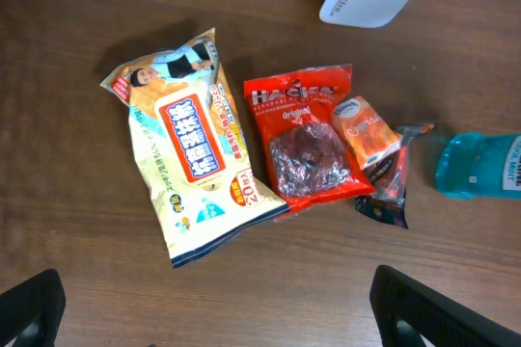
**Question:** Work out how far left or right the bottle at (481, 170) is from the claw. Tell me briefly.
**Answer:** Close to 26.1 cm right.

**Question:** Estimate the camera's range to the yellow wet-wipe pack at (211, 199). Tell me briefly.
**Answer:** 32.9 cm, roughly.

**Question:** State the lateral offset of the red candy bag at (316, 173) with respect to the gripper tips. Tell me briefly.
**Answer:** Approximately 10.2 cm right.

**Question:** In the approach direction, what's the distance between the fingertips and the bottle at (481, 170)? Tell me briefly.
**Answer:** Close to 20.8 cm.

**Question:** What's the camera depth reading for the red candy bag? Tell me briefly.
**Answer:** Close to 32.7 cm.

**Question:** Verify: TCP axis passes within 4 cm of the yellow wet-wipe pack.
**Answer:** no

